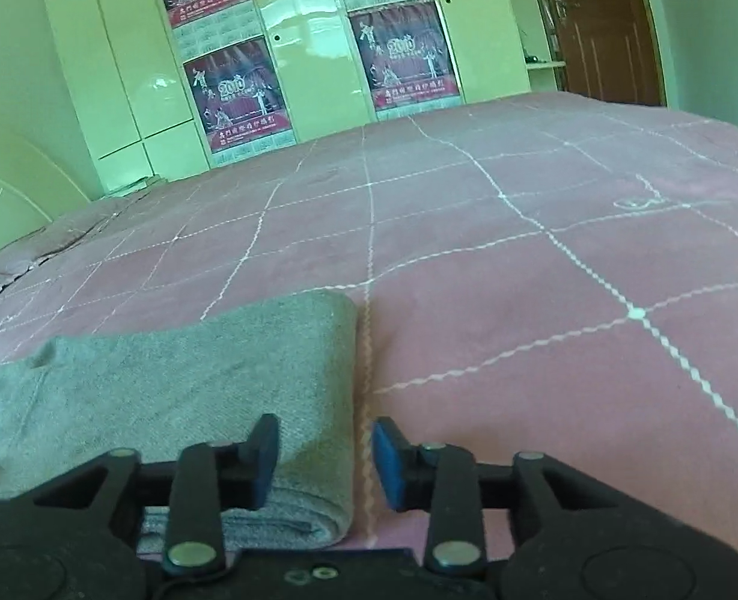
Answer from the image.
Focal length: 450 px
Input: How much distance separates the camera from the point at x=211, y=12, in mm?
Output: Looks like 1576 mm.
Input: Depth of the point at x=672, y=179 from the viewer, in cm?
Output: About 40.2 cm.
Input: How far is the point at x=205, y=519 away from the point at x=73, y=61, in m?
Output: Close to 2.356 m.
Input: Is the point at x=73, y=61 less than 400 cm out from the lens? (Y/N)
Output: Y
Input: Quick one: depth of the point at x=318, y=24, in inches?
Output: I'd estimate 65.0 in.
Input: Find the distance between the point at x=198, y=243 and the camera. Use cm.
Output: That's 60.0 cm.
